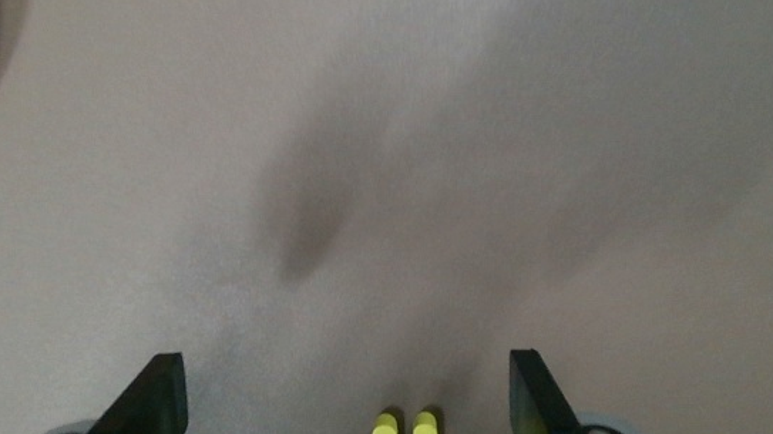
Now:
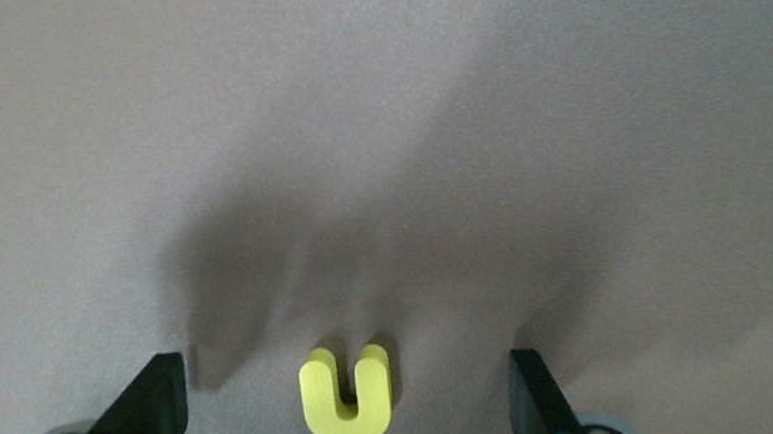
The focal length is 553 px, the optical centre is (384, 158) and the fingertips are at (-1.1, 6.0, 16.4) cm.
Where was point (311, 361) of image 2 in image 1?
[379, 425]
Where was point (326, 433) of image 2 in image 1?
out of view
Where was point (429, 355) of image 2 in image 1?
[468, 421]
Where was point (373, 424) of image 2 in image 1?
out of view
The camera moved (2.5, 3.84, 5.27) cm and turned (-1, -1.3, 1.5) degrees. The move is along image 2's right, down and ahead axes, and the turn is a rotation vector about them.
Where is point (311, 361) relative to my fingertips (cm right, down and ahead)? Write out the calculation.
Match in image 1: (379, 425)
Lens distortion: small
Without the rotation = (379, 425) rotated by (1, 1.3, -1.5) degrees = (398, 413)
Parallax in x = 398 - 311 = 87 px
Pixels from centre = 398 - 384 = 14 px
Depth = (focal length * move right - pixels from centre * move ahead) / parallax = (553 * 2.5 - 14 * 5.27) / 87 = (1382.5 - 73.78) / 87 = 1308.72 / 87 = 15.0 cm
Right of the camera = (x - centre x) * depth / focal length = (311 - 384) * 15.0 / 553 = -2.0 cm
Down from the camera = (y - centre y) * depth / focal length = (361 - 158) * 15.0 / 553 = 5.5 cm
From the fingertips = (right, down, depth) - fingertips = (-2.0, 5.5, 15.0) - (-1.1, 6.0, 16.4) = (-0.9, -0.5, -1.4) cm
Between the fingers? yes
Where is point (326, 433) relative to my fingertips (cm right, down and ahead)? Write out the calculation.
Match in image 1: out of view, so can't triangulate
Depth ≈ 14.6 cm
Right of the camera = (x - centre x) * depth / focal length = (326 - 384) * 14.6 / 553 = -1.5 cm
Down from the camera = (y - centre y) * depth / focal length = (433 - 158) * 14.6 / 553 = 7.3 cm
From the fingertips = (right, down, depth) - fingertips = (-1.5, 7.3, 14.6) - (-1.1, 6.0, 16.4) = (-0.4, 1.3, -1.8) cm
Between the fingers? maybe
